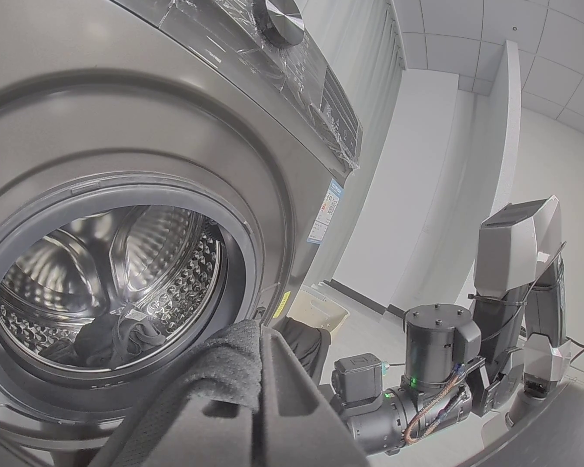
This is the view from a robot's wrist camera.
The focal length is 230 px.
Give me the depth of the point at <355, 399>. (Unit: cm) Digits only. 17.0
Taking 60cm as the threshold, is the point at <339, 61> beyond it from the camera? Yes
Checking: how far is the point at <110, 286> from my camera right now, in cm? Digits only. 41.0
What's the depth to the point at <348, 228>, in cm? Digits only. 241.7
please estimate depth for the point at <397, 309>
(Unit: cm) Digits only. 245.0
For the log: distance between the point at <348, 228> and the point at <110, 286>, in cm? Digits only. 225.7
